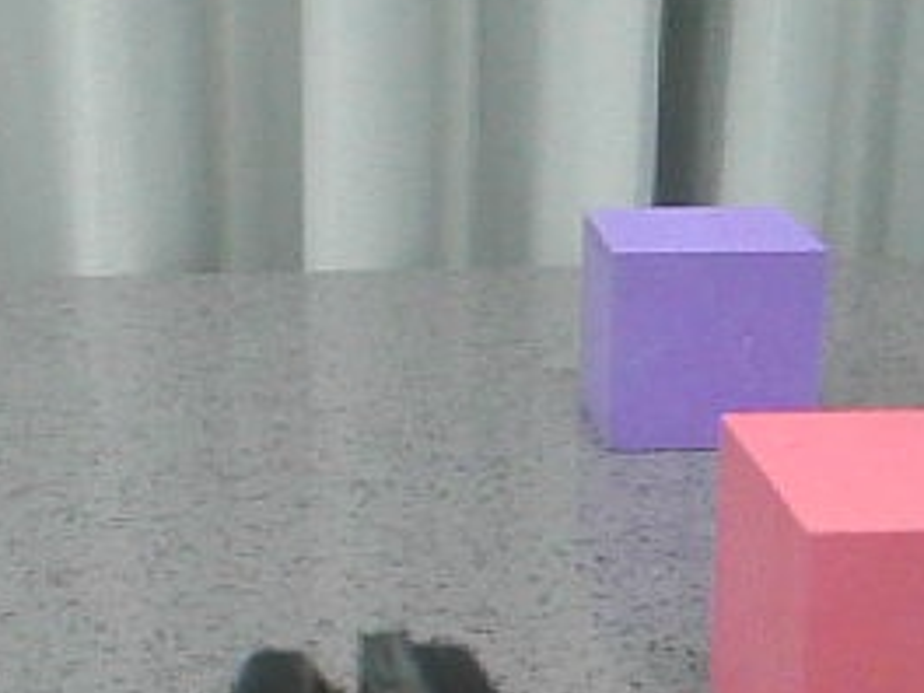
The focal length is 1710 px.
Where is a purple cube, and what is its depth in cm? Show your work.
Position in the image: (701, 299)
Edges: (582, 329), (824, 329)
Span in pixels = 824 - 582 = 242 px
Real span ~ 6.9 cm
Distance = focal length * real span / span in pixels = 1710 * 6.9 / 242 = 48.8 cm
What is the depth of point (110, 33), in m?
0.67
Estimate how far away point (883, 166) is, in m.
0.76
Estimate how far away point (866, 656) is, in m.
0.29
